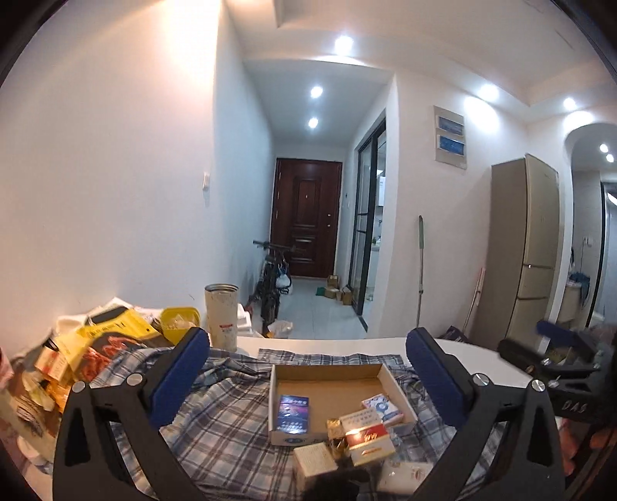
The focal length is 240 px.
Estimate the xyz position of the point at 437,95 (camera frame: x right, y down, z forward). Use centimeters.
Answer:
(108.1, -137.9, 141.0)

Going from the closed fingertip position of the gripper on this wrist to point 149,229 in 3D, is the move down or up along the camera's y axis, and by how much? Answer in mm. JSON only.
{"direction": "up", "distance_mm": 157}

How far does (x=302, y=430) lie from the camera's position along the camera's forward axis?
29.5cm

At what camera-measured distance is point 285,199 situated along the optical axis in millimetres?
4171

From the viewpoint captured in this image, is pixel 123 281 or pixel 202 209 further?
pixel 202 209

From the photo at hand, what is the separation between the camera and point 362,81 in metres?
1.657

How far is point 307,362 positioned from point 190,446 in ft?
1.134

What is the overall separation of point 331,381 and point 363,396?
0.254 feet

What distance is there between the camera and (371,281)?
108.91 inches

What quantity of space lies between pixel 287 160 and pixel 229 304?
13.214 feet

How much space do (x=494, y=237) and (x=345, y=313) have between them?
6.287 feet

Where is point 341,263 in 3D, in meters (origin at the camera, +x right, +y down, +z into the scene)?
(0.541, 0.055, 3.882)

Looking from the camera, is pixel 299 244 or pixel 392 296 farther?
pixel 299 244

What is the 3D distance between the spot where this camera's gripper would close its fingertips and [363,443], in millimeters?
236

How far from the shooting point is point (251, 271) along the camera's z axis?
2.917 metres

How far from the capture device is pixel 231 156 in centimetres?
168.0

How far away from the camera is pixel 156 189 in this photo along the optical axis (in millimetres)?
806

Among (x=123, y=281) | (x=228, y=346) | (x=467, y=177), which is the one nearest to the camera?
(x=228, y=346)

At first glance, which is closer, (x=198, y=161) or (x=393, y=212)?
(x=198, y=161)

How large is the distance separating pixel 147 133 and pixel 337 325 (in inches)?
93.90

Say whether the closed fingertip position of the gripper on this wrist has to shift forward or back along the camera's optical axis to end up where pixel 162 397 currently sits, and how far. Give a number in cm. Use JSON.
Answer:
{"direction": "back", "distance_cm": 6.9}

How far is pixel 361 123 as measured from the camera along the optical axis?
8.781 ft

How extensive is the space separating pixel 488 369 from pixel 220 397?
672mm

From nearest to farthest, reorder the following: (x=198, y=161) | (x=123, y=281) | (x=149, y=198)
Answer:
1. (x=123, y=281)
2. (x=149, y=198)
3. (x=198, y=161)

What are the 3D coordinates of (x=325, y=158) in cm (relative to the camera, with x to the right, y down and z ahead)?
(31.2, -185.3, 404.8)

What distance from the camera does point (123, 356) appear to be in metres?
0.295

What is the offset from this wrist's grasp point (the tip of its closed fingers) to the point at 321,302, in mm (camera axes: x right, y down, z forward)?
(169, 545, 3062)
